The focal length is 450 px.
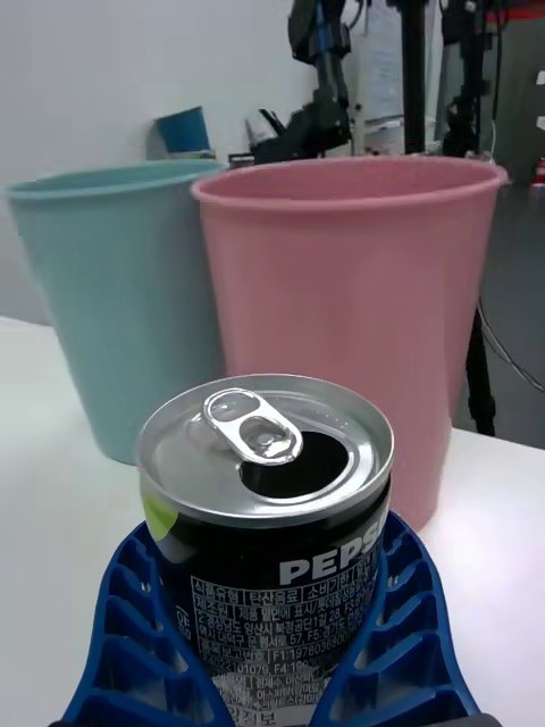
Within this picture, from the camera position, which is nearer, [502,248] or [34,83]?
[34,83]

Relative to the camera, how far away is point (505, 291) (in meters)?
2.771

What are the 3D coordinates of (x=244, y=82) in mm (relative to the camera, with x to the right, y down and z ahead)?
(-118, -1441, 2235)

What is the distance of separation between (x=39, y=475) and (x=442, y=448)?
1.058ft

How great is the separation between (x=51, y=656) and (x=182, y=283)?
0.235 meters

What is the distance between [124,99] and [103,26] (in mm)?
217

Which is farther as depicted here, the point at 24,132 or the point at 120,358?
the point at 24,132

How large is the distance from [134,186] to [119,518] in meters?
0.232

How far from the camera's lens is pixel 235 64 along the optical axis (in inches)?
84.36

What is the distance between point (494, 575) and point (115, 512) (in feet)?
0.863

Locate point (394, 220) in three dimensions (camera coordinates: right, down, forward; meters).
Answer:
(0.051, -0.059, 0.178)

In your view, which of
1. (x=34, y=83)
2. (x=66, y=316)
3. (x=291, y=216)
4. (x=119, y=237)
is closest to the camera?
(x=291, y=216)

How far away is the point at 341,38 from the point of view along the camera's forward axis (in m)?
0.502

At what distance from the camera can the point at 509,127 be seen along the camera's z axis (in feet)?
17.196

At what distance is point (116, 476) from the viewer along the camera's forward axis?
0.369 m

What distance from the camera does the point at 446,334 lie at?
222 mm

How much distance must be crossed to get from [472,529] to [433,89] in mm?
6497

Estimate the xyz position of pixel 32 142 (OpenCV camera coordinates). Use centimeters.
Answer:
(-73.4, -70.0, 137.3)

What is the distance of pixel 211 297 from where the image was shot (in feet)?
1.061

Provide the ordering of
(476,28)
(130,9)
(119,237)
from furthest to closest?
(130,9), (476,28), (119,237)

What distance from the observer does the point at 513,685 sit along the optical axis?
0.718ft

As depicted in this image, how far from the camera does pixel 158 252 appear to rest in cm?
28.8
